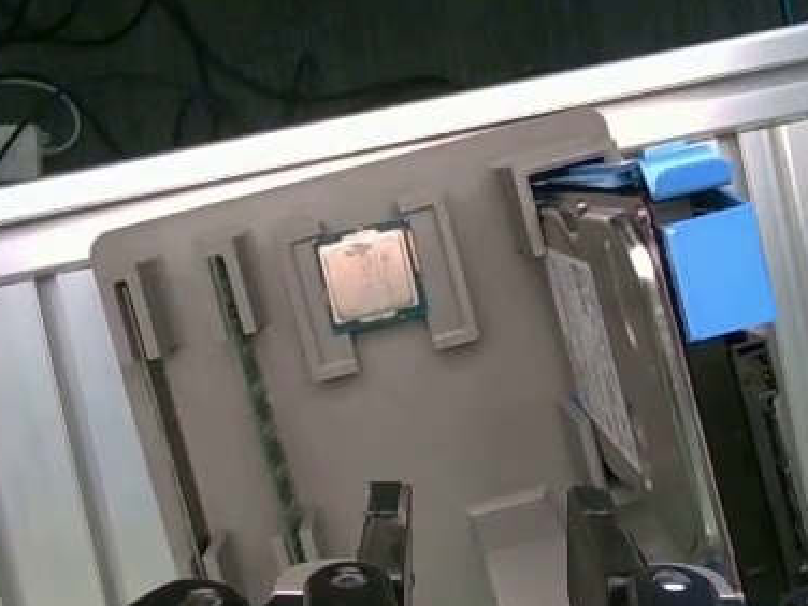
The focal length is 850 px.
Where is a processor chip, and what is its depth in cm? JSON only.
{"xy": [368, 265], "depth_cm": 31.9}
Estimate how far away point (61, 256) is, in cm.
33.4
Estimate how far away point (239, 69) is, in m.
1.153
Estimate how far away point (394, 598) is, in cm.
10.4
